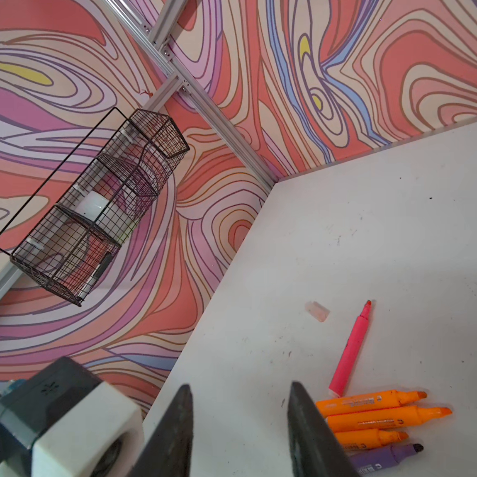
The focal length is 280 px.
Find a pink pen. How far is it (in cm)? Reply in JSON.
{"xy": [344, 370], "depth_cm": 33.6}
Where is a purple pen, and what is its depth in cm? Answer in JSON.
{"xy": [374, 460], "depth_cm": 26.2}
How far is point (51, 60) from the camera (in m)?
0.584
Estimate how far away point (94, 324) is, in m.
0.617
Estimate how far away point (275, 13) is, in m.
0.511
